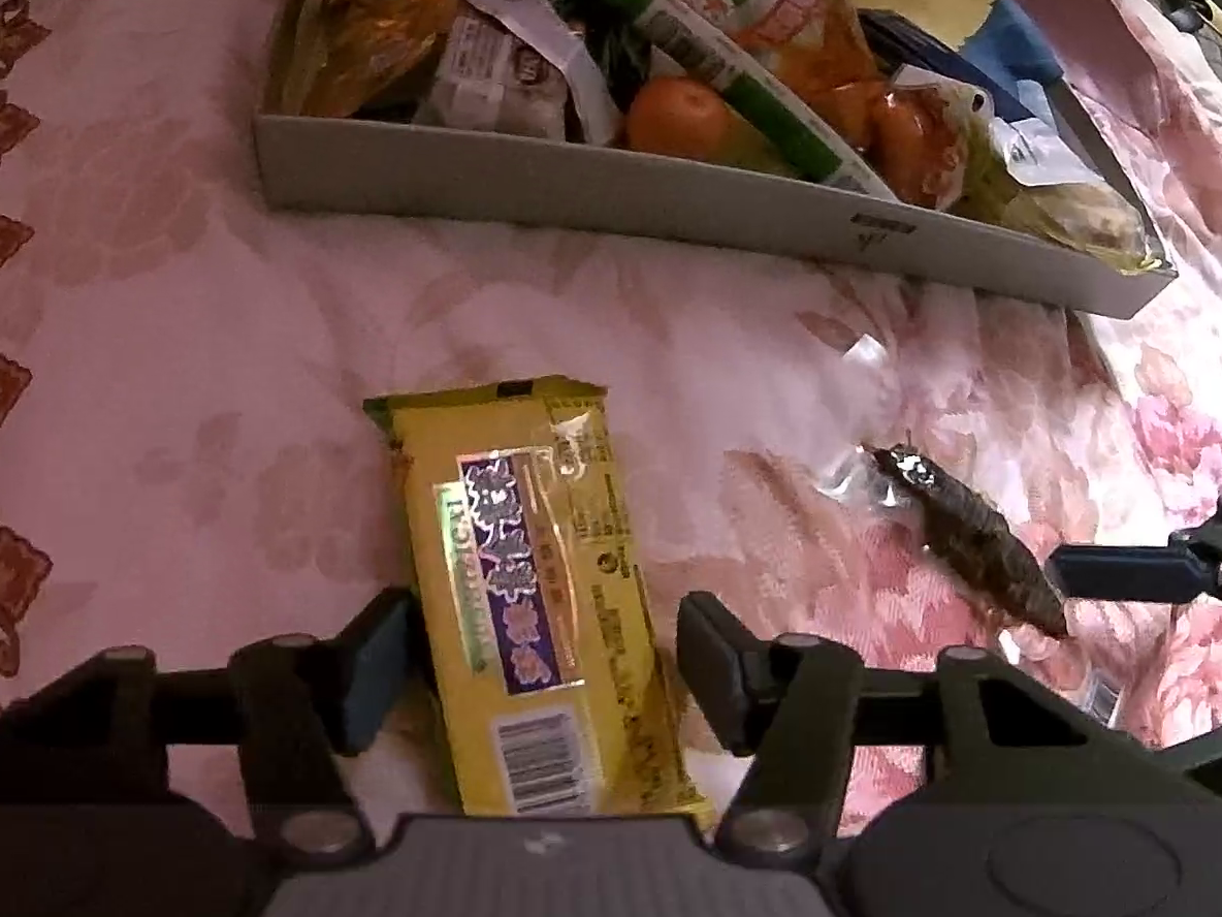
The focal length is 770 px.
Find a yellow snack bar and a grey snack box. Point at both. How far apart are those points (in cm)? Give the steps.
Yellow snack bar: pixel (520, 533), depth ≈ 15.6 cm
Grey snack box: pixel (325, 164), depth ≈ 19.0 cm
Gap in the image plane ≈ 10.6 cm
Depth gap = 19.0 - 15.6 = 3.4 cm
Distance = √(gap in the image plane² + depth gap²) = √(10.6² + 3.4²) = 11.1 cm
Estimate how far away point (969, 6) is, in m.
0.343
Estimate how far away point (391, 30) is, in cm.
20.0
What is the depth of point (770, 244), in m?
0.229
